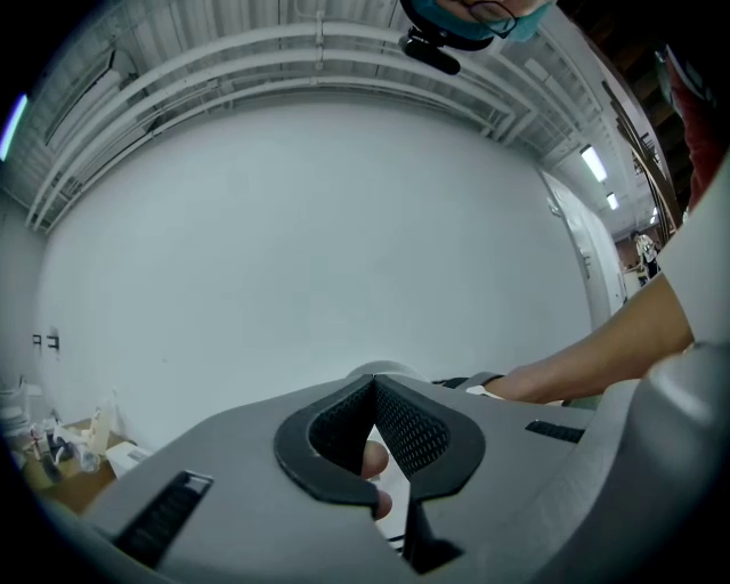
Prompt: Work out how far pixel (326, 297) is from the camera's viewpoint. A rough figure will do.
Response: 20 in

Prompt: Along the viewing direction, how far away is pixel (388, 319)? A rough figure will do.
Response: 20 in

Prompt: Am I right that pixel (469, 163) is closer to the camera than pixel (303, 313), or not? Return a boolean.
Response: false

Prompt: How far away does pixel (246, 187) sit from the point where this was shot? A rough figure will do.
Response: 21 in

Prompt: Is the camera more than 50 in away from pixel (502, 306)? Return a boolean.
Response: false

